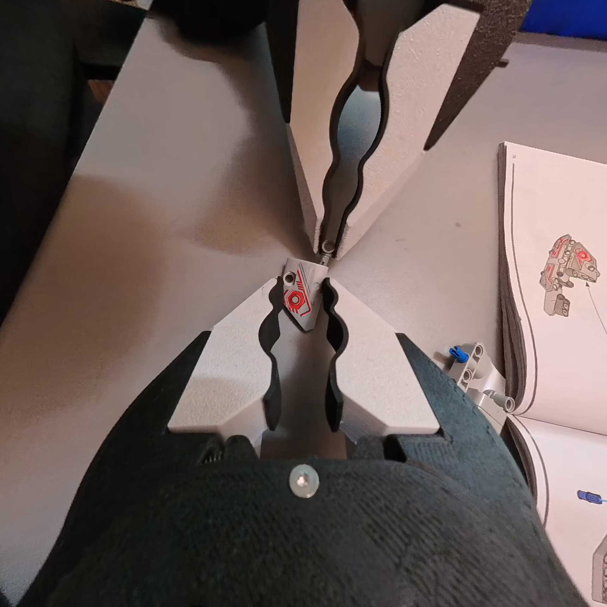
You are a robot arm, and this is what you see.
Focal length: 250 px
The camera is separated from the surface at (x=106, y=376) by 0.137 metres.
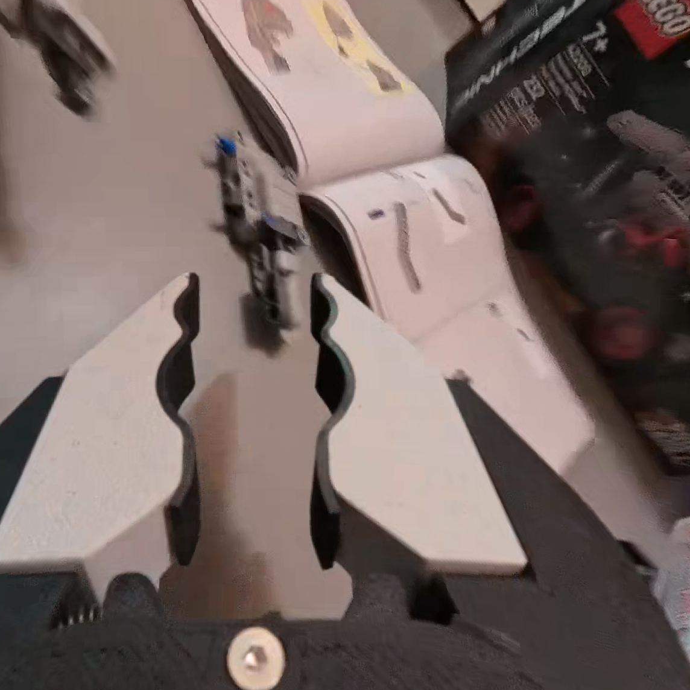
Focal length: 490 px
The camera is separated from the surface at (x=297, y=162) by 0.222 metres.
